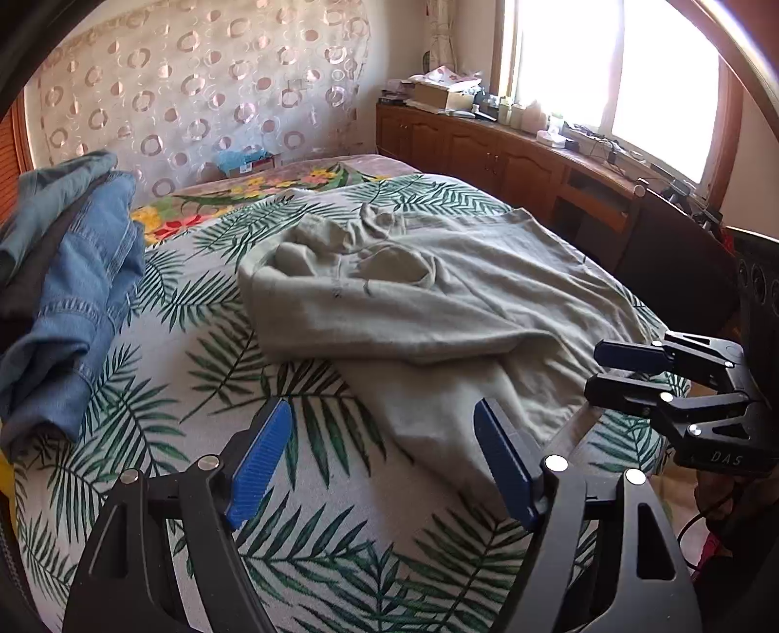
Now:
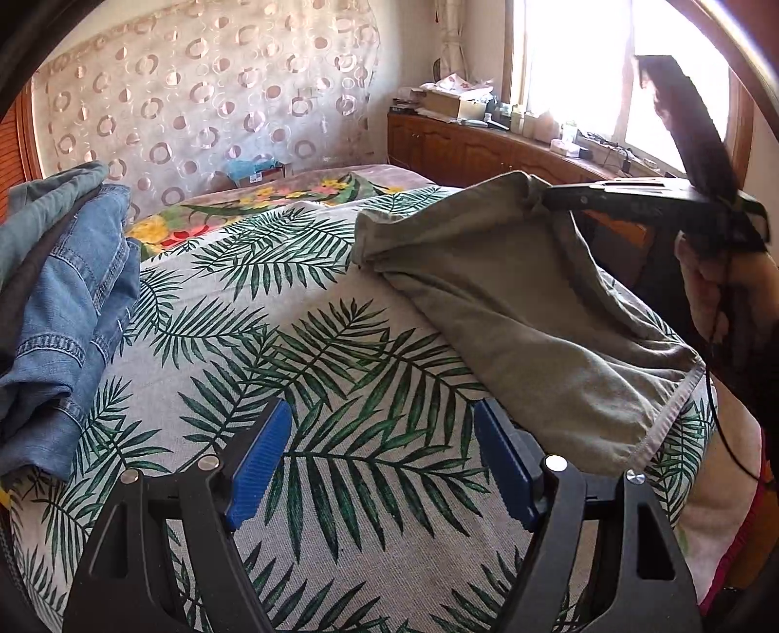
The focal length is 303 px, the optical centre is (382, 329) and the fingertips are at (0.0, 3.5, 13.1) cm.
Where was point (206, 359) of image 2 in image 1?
[211, 322]
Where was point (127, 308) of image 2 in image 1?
[134, 284]
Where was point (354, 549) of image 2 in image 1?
[343, 475]
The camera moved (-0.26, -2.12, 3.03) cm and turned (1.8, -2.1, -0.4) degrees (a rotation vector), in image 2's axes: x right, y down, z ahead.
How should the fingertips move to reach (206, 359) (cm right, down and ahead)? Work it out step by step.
In image 1: (211, 322)
Lens distortion: too large to triangulate
Depth: about 19.3 cm
Right of the camera: about -12.9 cm
Down from the camera: about 2.2 cm
Offset = (right, down, depth) - fingertips = (-12.9, 2.2, 19.3) - (0.0, 3.5, 13.1) = (-12.9, -1.3, 6.2) cm
Is that point where the fingertips would close? no
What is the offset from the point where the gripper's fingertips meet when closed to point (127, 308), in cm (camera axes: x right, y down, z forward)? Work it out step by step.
In image 1: (134, 284)
Lens distortion: too large to triangulate
Depth: about 21.1 cm
Right of the camera: about -24.4 cm
Down from the camera: about -1.9 cm
Offset = (right, down, depth) - fingertips = (-24.4, -1.9, 21.1) - (0.0, 3.5, 13.1) = (-24.4, -5.4, 8.0) cm
Is that point where the fingertips would close? no
